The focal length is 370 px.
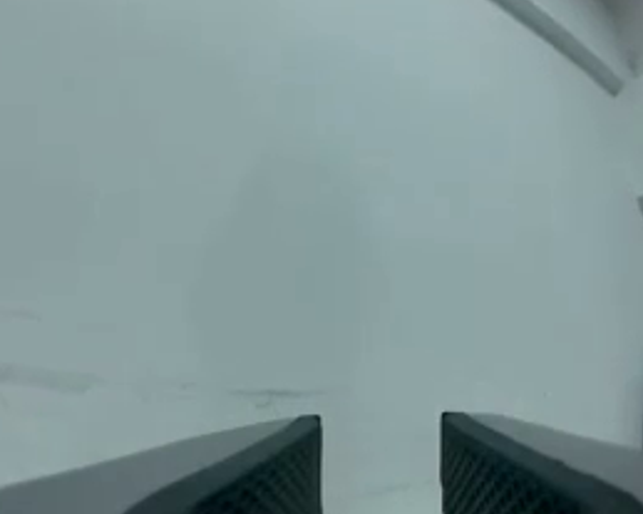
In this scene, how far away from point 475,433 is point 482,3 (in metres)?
1.243

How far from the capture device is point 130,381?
43.9 centimetres

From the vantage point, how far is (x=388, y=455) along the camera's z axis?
538mm

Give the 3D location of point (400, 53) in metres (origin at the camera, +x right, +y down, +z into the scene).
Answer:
(0.160, -0.438, 0.723)

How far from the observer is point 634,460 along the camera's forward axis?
0.175 feet

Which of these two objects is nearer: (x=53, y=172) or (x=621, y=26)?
(x=53, y=172)

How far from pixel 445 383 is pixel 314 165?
0.430 meters

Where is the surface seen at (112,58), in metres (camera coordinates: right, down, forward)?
(-0.319, -0.287, 0.495)

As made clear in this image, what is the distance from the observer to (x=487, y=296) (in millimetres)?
680

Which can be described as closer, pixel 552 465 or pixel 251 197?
pixel 552 465

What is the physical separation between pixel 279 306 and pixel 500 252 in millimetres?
476

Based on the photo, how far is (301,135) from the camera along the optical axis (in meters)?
0.592

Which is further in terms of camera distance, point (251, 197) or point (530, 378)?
point (530, 378)

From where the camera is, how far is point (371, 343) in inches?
22.33

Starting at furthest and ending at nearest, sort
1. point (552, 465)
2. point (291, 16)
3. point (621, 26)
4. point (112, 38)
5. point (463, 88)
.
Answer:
point (621, 26)
point (463, 88)
point (291, 16)
point (112, 38)
point (552, 465)

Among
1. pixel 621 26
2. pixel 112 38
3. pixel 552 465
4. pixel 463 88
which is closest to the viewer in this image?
pixel 552 465

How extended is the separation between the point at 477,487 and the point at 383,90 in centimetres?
71.5

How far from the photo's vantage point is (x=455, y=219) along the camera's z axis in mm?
687

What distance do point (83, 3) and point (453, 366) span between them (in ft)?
2.822

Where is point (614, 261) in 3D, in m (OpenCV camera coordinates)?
(0.883, 0.026, 0.926)

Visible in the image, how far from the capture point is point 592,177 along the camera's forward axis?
0.967 m

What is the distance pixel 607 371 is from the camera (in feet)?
2.650

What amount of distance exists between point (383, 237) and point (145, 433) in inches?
17.55
